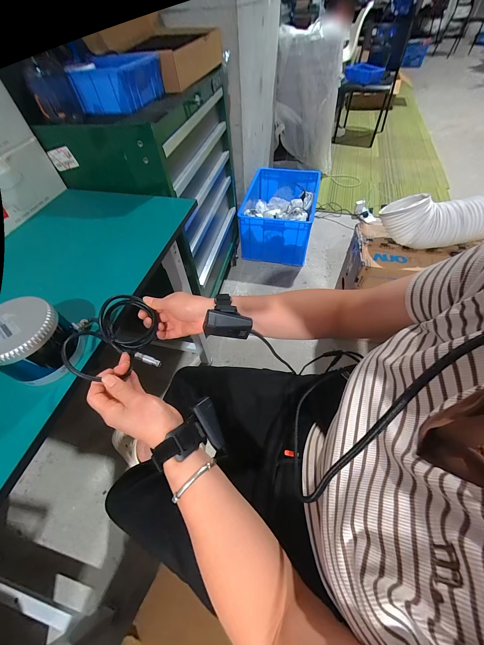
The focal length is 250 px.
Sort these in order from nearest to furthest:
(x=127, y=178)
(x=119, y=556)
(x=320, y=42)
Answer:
(x=127, y=178) → (x=119, y=556) → (x=320, y=42)

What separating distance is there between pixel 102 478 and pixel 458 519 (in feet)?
3.665

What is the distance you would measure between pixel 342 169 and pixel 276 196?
0.881 m

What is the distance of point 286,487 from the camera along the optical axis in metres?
0.340

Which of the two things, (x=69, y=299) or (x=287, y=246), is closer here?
(x=69, y=299)

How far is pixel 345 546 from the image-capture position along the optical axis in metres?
0.188

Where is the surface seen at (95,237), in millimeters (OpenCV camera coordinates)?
(-359, -208, 612)

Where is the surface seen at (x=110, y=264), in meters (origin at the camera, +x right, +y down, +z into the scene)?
(-0.339, -0.150, 0.643)

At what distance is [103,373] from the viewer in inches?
13.20

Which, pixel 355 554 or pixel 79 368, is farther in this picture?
pixel 79 368

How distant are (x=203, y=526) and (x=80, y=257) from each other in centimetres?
62.8

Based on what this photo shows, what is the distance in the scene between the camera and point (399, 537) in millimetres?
167

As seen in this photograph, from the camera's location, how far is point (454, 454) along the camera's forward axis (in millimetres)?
165

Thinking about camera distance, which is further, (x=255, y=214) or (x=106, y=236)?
(x=255, y=214)

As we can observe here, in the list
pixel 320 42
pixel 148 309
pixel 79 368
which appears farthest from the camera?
pixel 320 42

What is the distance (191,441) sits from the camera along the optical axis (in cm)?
31.1

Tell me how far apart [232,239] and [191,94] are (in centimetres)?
64.9

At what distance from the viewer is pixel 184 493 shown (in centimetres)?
28.0

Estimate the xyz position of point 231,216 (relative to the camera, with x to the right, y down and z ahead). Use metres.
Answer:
(-0.058, -0.564, 1.326)

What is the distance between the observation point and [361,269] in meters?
0.881

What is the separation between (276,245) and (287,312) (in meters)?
1.166

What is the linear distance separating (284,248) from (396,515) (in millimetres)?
1430

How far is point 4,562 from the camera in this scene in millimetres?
778
